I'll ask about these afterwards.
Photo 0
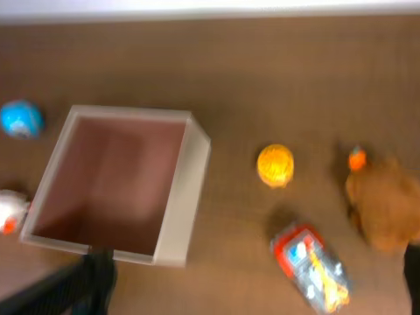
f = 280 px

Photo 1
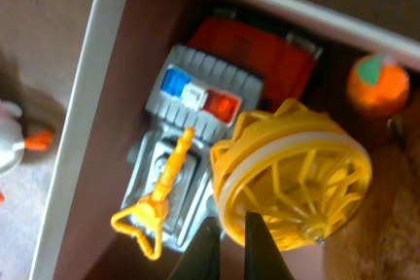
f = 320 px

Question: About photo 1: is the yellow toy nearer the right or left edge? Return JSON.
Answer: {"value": "right"}

